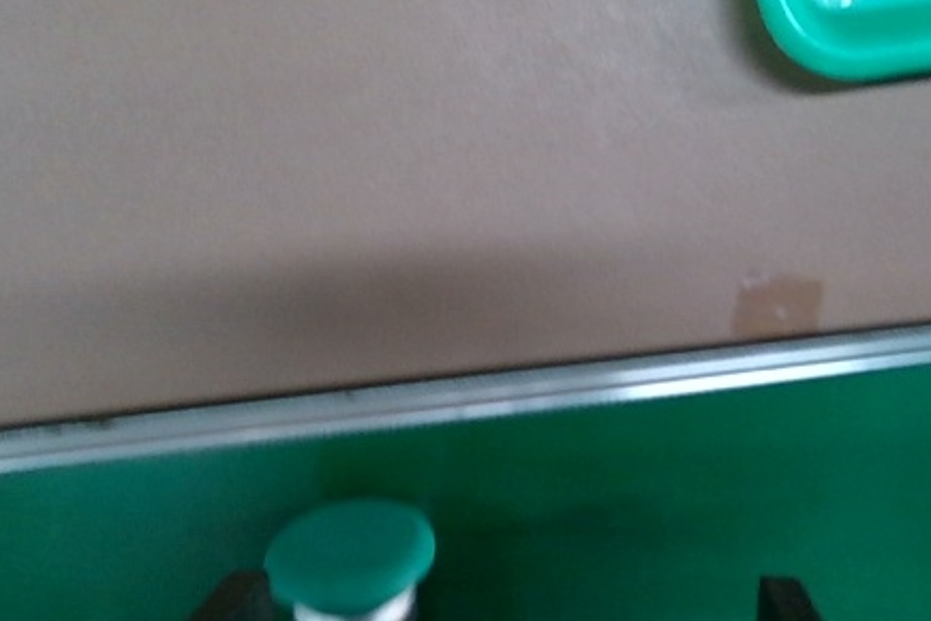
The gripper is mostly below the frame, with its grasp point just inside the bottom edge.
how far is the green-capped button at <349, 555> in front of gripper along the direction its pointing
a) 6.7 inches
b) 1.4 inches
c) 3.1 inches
b
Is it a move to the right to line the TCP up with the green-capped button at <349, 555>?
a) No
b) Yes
a
